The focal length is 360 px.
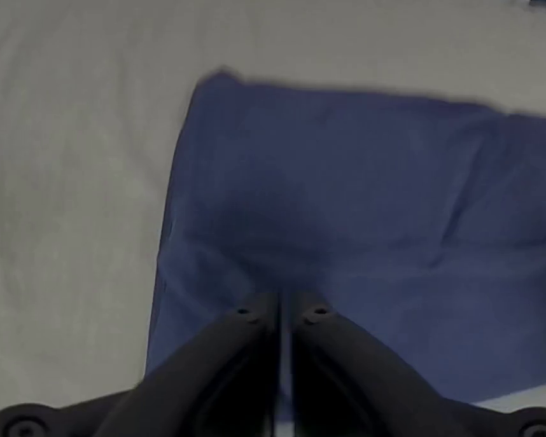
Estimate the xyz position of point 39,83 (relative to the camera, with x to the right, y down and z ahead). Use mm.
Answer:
(-301, -154, 375)

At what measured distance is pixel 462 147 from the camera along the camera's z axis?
14.08 inches

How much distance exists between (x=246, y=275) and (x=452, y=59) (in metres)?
0.461

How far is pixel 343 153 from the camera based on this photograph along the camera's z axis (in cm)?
35.2

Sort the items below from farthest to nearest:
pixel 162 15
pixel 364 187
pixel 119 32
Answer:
pixel 162 15, pixel 119 32, pixel 364 187

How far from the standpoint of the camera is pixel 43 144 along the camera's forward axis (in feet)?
1.073

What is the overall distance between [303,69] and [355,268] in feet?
0.882

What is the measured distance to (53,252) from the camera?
0.892 ft

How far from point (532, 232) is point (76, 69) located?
1.867 ft

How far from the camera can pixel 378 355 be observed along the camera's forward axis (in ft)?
0.255

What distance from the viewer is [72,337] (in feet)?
0.788

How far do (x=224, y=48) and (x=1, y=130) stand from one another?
30.6 centimetres

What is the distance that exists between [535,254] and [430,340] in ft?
0.493

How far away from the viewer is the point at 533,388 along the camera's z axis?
9.20 inches

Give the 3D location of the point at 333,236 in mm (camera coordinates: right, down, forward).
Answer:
(51, 16, 303)

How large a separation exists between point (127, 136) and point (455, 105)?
1.262 ft

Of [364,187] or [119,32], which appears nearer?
[364,187]

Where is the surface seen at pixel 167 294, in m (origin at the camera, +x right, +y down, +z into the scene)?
(-0.079, 0.060, 0.267)

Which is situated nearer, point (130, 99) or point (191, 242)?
point (191, 242)

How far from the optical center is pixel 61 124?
0.345 metres

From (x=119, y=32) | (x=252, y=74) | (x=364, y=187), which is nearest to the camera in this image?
(x=364, y=187)

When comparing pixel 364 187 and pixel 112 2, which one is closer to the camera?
pixel 364 187

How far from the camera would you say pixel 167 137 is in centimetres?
34.8
